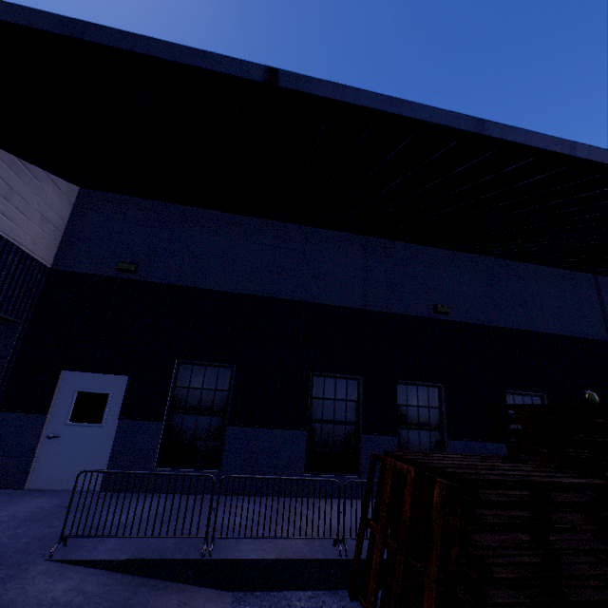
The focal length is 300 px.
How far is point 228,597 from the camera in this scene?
4082 mm

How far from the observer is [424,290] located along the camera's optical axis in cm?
974

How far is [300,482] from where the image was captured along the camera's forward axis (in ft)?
24.5

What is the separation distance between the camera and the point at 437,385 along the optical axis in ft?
29.5

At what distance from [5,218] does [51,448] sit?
5064mm

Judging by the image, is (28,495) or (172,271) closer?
(28,495)

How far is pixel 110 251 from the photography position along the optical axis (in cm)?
827

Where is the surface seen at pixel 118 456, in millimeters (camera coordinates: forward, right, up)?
(6926, -4231, -3474)

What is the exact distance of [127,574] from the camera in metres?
4.05

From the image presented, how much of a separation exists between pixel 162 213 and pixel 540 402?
42.1 ft

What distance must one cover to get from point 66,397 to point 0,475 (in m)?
1.81

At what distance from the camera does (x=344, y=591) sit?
14.5ft

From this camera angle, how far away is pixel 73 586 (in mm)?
3604

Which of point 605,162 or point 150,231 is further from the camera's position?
point 150,231

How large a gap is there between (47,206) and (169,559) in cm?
810

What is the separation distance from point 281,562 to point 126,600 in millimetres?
1964

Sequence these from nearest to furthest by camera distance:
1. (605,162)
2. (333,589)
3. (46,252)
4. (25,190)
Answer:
(605,162) < (333,589) < (25,190) < (46,252)

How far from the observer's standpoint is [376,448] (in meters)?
8.02

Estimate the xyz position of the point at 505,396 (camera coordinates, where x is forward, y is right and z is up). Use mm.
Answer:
(9109, 6049, -2776)

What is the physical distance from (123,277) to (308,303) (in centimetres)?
504

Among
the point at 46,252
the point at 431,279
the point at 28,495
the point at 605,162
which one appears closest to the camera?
the point at 605,162

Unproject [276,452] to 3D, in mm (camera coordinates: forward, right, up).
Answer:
(7555, -673, -3695)

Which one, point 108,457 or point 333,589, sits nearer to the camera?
point 333,589
